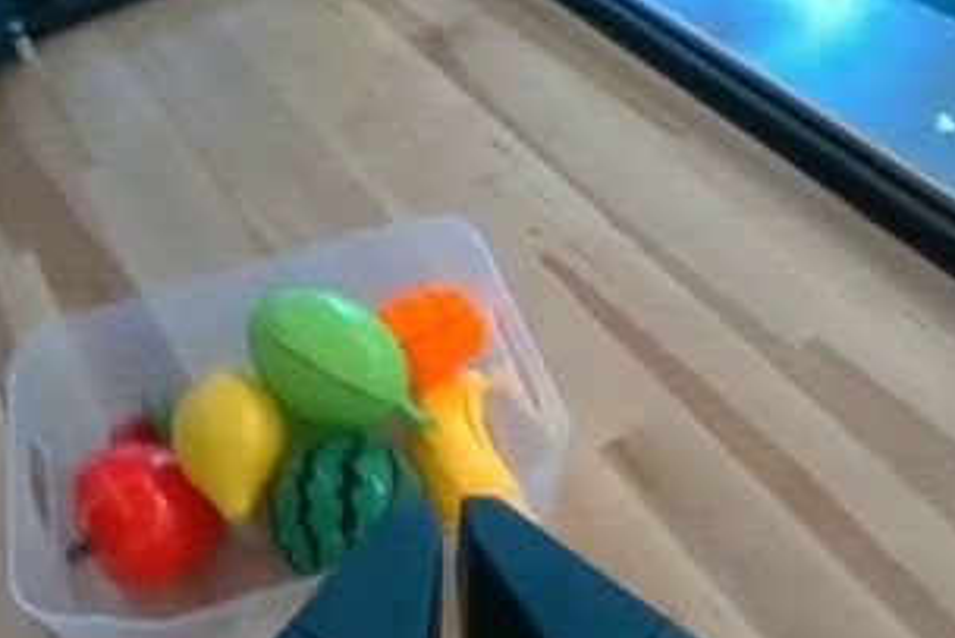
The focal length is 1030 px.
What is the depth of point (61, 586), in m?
0.40
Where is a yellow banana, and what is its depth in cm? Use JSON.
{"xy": [457, 457], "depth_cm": 39.4}
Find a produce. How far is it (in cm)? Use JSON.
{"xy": [227, 419], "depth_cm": 38.9}
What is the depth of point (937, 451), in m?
0.41
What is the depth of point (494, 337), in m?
0.44
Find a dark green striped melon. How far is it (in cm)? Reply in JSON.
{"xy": [347, 482], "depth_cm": 37.6}
